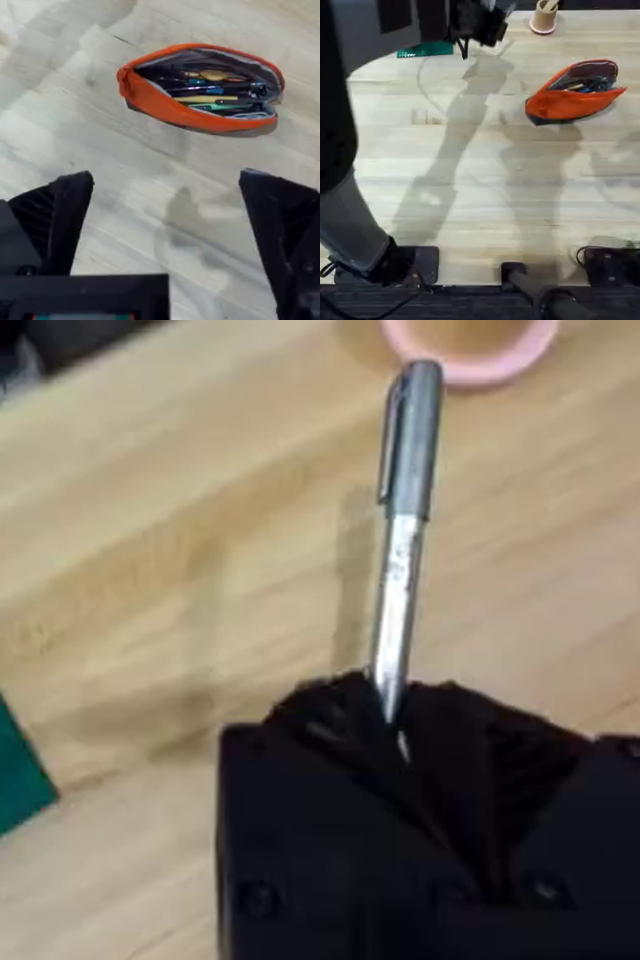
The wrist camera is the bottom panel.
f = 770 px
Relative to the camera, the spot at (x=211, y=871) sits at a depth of thirty-one centimetres.
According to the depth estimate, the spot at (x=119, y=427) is thirty-five centimetres from the camera.
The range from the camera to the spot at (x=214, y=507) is thirty-four centimetres.
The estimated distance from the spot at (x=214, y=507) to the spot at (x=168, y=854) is fifteen centimetres.
